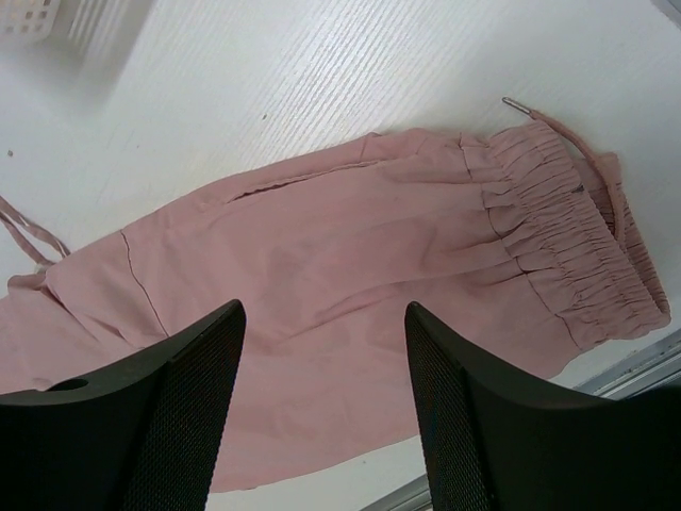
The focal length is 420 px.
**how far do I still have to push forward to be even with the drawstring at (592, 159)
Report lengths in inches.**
Approximately 4.6 in.

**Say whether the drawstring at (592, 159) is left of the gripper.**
no

